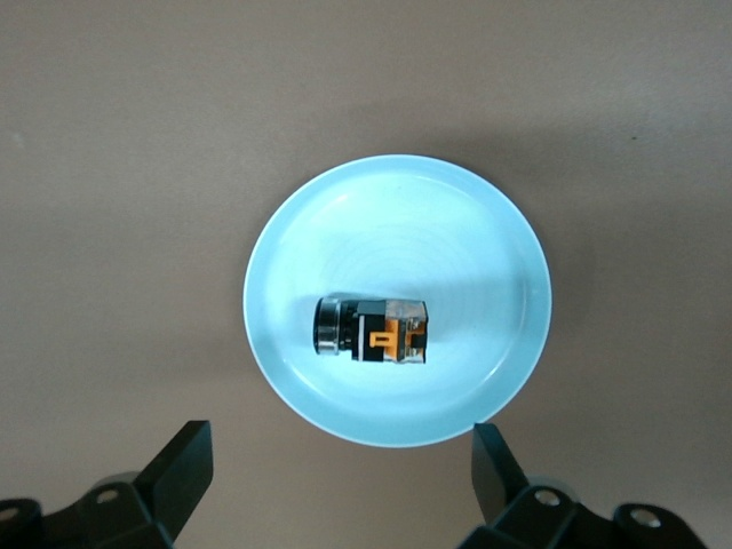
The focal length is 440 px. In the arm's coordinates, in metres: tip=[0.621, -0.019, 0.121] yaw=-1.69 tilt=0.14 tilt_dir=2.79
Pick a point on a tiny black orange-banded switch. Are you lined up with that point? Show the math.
Tiny black orange-banded switch: at (374, 331)
Where the gripper would land: (356, 352)
Error right in the image ≈ 0.011 m
Error up in the image ≈ 0.011 m
Image right, in the arm's axes = (cos(yaw), sin(yaw)) = (cos(-1.69), sin(-1.69)) = (-0.119, -0.993)
Image up, in the arm's axes = (-sin(yaw), cos(yaw)) = (0.993, -0.119)
Move = error right × image right + error up × image up = 0.011 × (-0.119, -0.993) + 0.011 × (0.993, -0.119) = (0.010, -0.012) m
Target = tip + move = (0.621, -0.019) + (0.010, -0.012) = (0.631, -0.031) m
Distance to move = √(0.010² + (-0.012)²) = 0.016 m
Lined up (within 0.02 m)? 0.016 < 0.02, so yes
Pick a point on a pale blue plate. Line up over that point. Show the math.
Pale blue plate: at (504, 239)
Where the gripper would land: (356, 352)
Error right in the image ≈ 0.088 m
Error up in the image ≈ 0.060 m
Image right, in the arm's axes = (cos(yaw), sin(yaw)) = (cos(-1.69), sin(-1.69)) = (-0.119, -0.993)
Image up, in the arm's axes = (-sin(yaw), cos(yaw)) = (0.993, -0.119)
Move = error right × image right + error up × image up = 0.088 × (-0.119, -0.993) + 0.060 × (0.993, -0.119) = (0.049, -0.095) m
Target = tip + move = (0.621, -0.019) + (0.049, -0.095) = (0.670, -0.114) m
Distance to move = √(0.049² + (-0.095)²) = 0.107 m
Lined up already (within 0.02 m)? 0.107 ≥ 0.02, so no
